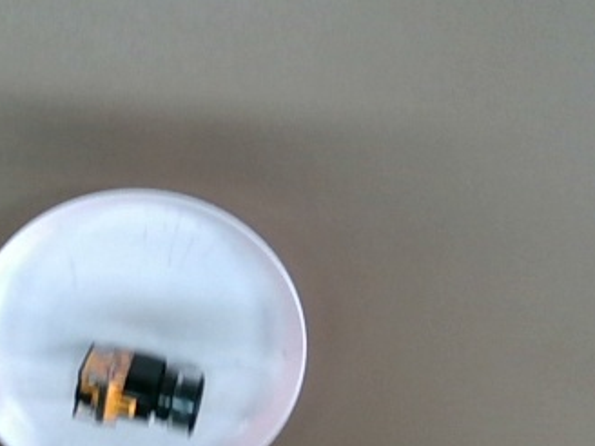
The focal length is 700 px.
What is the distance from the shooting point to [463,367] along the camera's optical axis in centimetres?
43.0

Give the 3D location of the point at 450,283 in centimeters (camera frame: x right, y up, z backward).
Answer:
(8.6, -3.5, -41.4)

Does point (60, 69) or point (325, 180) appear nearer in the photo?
point (60, 69)

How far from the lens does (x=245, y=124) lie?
0.369 metres

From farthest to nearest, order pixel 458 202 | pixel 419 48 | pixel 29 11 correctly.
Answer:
pixel 458 202, pixel 419 48, pixel 29 11

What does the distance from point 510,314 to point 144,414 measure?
22.0 centimetres

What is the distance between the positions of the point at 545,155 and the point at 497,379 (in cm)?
13.4

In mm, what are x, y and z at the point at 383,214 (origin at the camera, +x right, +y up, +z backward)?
(45, 4, -396)

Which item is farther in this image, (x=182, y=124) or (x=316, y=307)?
(x=316, y=307)

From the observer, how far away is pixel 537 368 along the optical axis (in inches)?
17.31

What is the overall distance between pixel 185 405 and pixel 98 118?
0.155 m

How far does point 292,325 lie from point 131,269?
0.308 feet

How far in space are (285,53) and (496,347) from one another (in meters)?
0.211

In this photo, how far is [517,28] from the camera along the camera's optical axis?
385 millimetres

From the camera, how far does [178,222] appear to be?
37.1cm

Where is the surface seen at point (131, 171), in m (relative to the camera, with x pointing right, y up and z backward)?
(-0.087, 0.027, -0.363)

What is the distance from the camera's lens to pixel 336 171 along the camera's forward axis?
1.263 feet

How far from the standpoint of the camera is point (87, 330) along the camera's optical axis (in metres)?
0.377

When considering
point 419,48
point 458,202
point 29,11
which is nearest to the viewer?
point 29,11

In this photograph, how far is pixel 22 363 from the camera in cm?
37.2

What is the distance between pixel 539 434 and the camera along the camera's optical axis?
45.2 cm

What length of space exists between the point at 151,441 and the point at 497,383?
21.2cm

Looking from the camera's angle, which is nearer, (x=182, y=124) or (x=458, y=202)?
(x=182, y=124)
